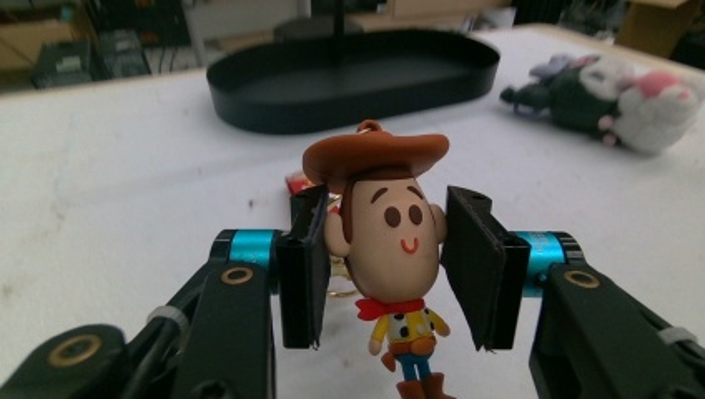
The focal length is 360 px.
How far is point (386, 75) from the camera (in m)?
0.395
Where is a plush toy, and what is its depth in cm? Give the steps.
Location: (632, 110)
Endpoints: (593, 133), (611, 59)
Apparent size = √((611 - 593)² + (133 - 59)²) = 76 px
True size ≈ 5.7 cm
Depth = focal length · true size / apparent size = 360 · 5.7 / 76 = 27.0 cm
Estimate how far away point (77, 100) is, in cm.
34.3
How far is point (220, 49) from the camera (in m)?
2.334
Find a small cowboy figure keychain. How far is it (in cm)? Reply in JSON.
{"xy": [384, 231], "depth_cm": 8.1}
